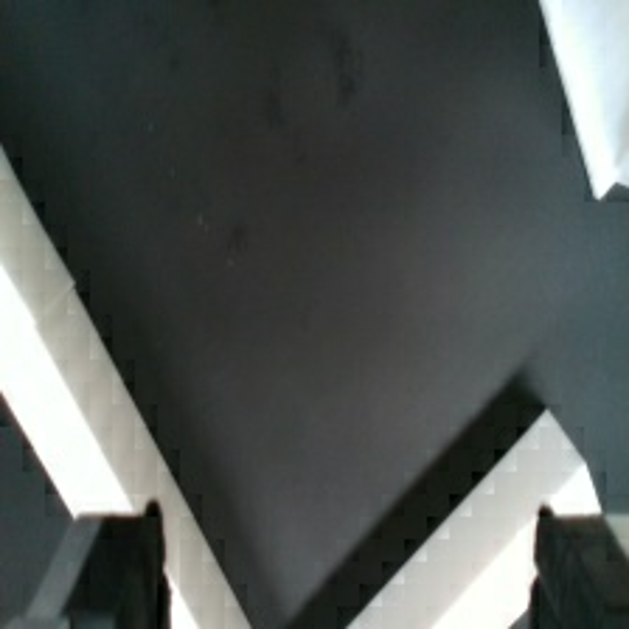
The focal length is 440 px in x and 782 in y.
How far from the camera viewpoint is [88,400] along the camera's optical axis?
0.17m

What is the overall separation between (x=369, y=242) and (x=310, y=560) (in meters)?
0.09

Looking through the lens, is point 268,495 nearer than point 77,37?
No

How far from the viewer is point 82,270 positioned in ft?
0.62

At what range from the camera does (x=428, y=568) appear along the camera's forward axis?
20.9 cm

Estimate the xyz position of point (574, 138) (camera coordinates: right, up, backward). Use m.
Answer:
(0.108, 0.041, -0.189)

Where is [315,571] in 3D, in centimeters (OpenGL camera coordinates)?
(-0.2, -7.2, -21.8)

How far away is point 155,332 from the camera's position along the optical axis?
0.20 m

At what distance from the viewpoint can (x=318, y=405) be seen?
0.669 feet

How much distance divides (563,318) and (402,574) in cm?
10.0

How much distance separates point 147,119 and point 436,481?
0.16 meters

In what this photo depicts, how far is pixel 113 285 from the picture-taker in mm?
190

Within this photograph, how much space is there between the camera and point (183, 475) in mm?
207

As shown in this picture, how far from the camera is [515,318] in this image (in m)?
0.20

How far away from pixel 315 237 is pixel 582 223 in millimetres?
117

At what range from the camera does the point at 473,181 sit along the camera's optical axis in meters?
0.19

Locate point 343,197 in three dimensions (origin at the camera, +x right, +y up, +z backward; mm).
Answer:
(11, 27, -188)

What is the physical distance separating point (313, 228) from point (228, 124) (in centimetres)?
4.2

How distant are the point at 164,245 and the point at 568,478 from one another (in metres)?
0.18
